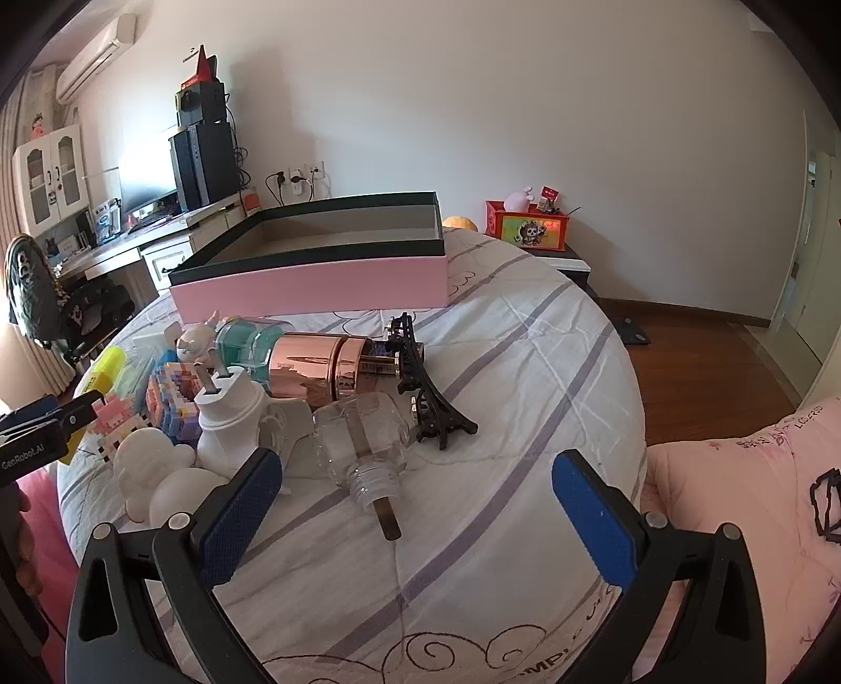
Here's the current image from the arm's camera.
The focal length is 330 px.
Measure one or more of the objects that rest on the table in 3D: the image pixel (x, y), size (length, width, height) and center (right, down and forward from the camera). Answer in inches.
clear glass bottle: [361, 441]; [2.6, 1.7, 0.8]; [-0.9, 2.2, 5.5] in

